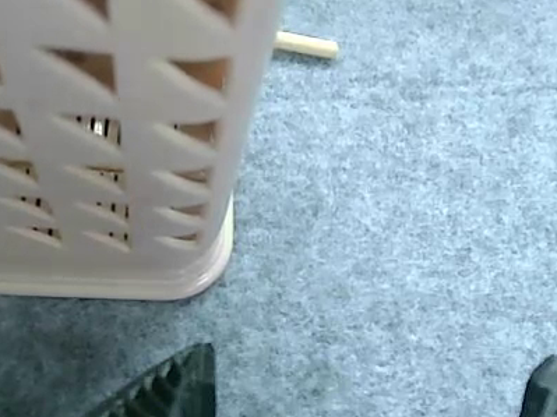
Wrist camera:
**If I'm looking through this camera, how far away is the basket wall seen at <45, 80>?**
Around 3.6 in.

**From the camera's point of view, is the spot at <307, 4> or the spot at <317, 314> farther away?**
Farther: the spot at <307, 4>

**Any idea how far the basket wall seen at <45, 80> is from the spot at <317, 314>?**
They're about 4.4 in apart.

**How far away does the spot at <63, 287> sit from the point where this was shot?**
Roughly 6.6 in from the viewpoint.

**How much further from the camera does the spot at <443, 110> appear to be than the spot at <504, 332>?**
I'd say 1.2 in.

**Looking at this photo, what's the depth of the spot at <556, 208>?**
About 8.3 in from the camera.

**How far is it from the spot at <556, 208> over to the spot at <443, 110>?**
Looks like 1.9 in.

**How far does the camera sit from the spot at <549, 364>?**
Its depth is about 4.4 in.

